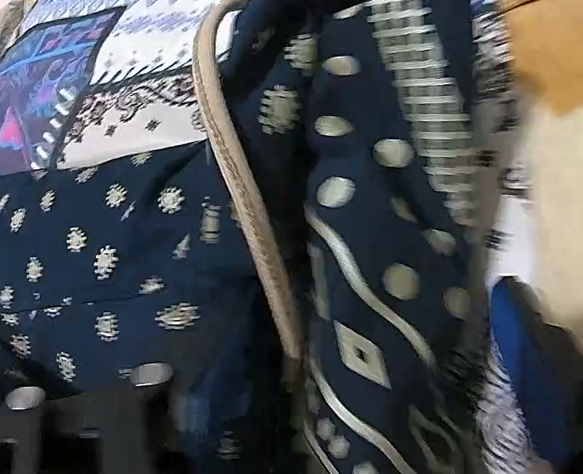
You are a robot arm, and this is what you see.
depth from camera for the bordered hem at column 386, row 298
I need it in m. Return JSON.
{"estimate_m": 0.096}

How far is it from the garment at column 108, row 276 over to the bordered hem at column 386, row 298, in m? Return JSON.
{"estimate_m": 0.118}

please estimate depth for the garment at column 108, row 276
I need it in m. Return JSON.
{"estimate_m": 0.168}

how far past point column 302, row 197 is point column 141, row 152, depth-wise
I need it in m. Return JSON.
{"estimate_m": 0.089}

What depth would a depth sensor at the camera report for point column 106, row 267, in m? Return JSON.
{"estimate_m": 0.169}

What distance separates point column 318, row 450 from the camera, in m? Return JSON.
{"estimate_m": 0.093}

